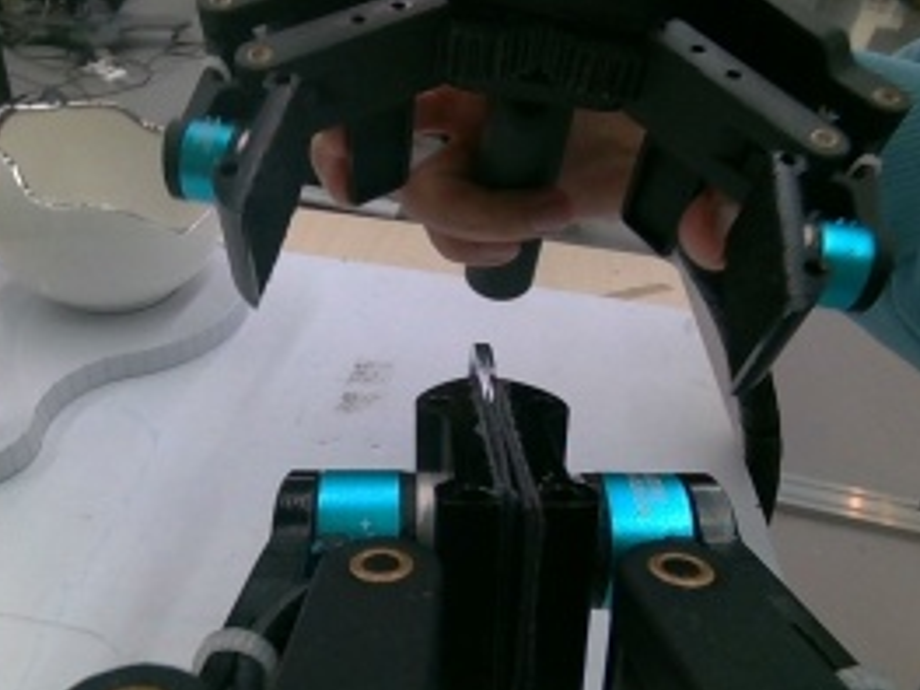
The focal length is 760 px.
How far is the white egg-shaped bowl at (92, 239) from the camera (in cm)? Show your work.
Actual span: about 12.3 cm
Edge pixels: (16, 106), (150, 303)
Apparent span = sqrt((150 - 16)^2 + (303 - 106)^2) = 238 px
Distance = focal length * actual span / apparent span = 760 * 12.3 / 238 = 39.3 cm
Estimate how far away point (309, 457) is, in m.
0.38
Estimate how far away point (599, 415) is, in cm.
43.3
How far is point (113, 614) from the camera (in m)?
0.30
